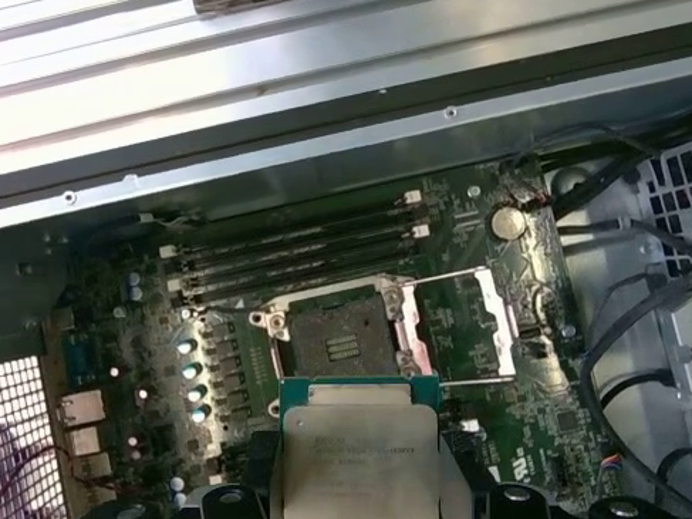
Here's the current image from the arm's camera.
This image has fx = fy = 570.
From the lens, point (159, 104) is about 37 centimetres away.
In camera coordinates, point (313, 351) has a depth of 34 centimetres.
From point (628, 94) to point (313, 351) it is 21 centimetres.
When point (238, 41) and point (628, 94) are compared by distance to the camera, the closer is point (628, 94).
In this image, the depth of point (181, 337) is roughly 34 centimetres.
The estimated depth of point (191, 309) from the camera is 34 centimetres.
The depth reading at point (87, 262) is 34 centimetres.
